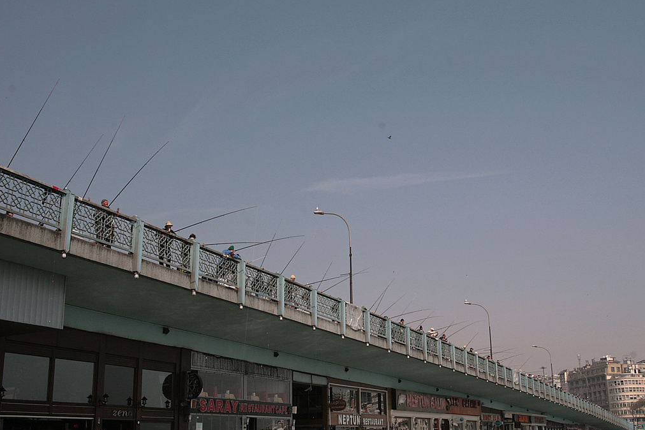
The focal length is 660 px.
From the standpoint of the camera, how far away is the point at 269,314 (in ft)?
70.8

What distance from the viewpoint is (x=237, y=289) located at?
20.0 meters

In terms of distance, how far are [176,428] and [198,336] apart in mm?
3229

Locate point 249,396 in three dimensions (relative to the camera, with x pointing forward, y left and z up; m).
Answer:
(25.52, 2.86, -7.17)

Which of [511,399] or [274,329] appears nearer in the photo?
[274,329]

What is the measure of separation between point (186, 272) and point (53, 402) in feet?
16.5

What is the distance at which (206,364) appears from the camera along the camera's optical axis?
23.4 meters

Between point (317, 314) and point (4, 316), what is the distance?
11.5 meters

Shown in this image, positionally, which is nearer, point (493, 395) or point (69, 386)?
point (69, 386)

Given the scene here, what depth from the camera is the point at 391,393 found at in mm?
37561

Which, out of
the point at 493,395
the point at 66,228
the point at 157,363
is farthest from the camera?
the point at 493,395

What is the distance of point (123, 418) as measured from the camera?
19.7 m

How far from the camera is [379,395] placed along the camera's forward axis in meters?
36.4

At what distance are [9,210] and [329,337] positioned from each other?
1447cm

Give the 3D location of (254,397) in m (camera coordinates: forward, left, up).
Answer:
(25.82, 2.70, -7.30)

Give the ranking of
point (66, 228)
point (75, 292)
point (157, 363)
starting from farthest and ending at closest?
point (157, 363) > point (75, 292) > point (66, 228)

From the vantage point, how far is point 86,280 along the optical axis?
17016 mm

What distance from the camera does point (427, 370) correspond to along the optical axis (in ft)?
118

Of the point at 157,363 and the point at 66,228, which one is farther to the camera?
the point at 157,363

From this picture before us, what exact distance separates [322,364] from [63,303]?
16.1m

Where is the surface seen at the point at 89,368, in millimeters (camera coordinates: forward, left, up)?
(18970, 6785, -4488)

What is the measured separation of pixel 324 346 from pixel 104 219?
13.6 m

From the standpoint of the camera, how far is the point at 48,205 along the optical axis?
48.9 feet
